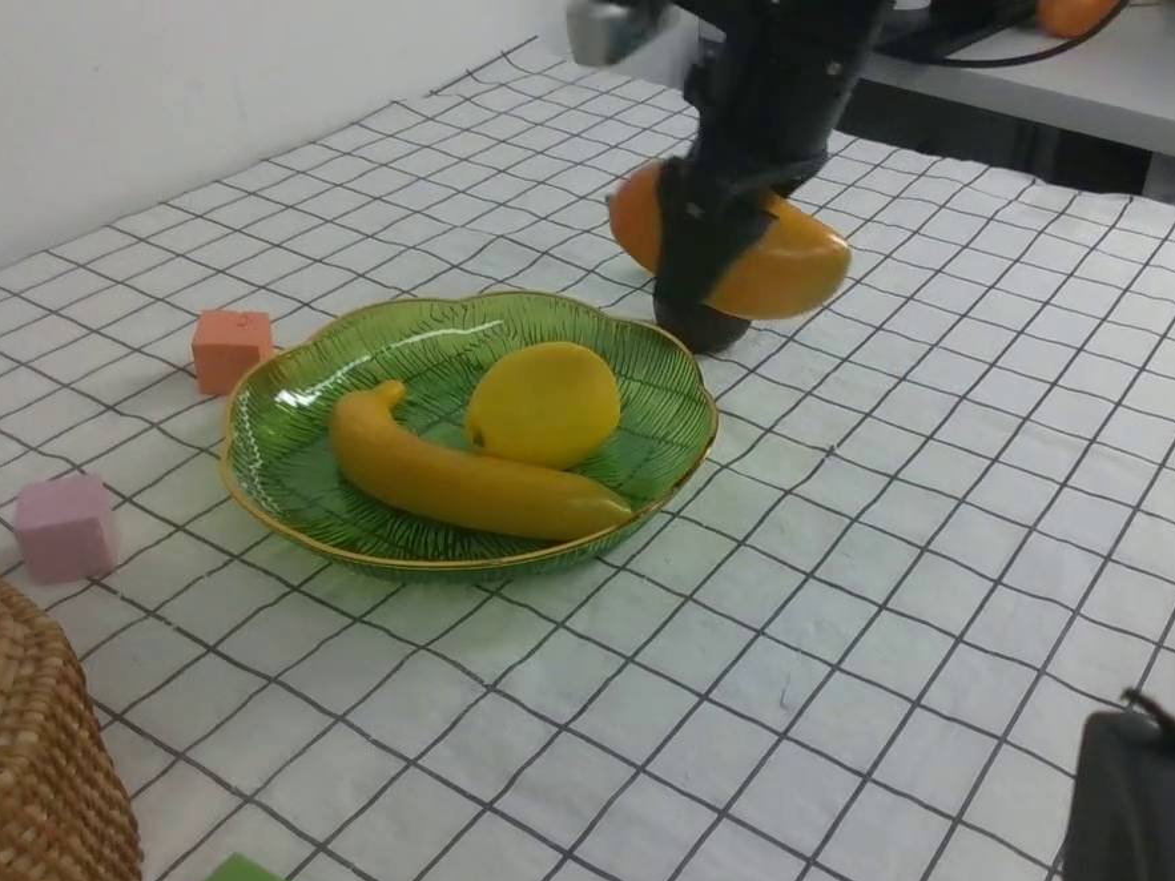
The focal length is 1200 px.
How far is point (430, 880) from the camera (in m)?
0.441
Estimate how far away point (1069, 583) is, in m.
0.586
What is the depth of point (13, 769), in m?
0.339
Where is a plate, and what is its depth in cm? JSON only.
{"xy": [419, 341], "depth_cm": 69.0}
